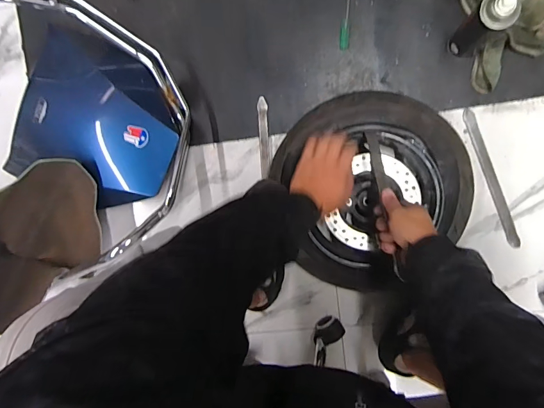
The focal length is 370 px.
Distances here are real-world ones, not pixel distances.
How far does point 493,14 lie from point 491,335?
0.48 metres

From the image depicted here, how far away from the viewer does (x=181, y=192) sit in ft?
2.64

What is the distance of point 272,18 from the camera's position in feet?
2.48

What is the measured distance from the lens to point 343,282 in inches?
29.69

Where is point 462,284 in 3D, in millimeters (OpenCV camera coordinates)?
(231, 98, 452)

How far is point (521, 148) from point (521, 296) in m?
0.30

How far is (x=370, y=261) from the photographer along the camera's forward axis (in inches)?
27.93

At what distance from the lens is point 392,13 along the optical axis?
0.73 meters

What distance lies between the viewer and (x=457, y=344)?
0.41 m

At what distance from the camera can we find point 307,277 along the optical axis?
2.654 feet

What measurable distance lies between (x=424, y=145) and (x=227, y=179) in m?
0.40

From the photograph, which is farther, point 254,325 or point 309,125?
point 254,325

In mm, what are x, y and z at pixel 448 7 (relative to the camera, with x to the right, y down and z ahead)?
(345, -384, 726)

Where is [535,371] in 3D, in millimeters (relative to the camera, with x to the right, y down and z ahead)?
(251, 159, 354)

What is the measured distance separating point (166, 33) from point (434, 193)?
24.64 inches

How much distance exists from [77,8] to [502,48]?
2.619 ft

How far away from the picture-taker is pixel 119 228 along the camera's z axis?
2.827 feet

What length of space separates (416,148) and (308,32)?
0.32m

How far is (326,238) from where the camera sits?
0.71m

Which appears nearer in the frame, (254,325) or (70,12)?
(70,12)
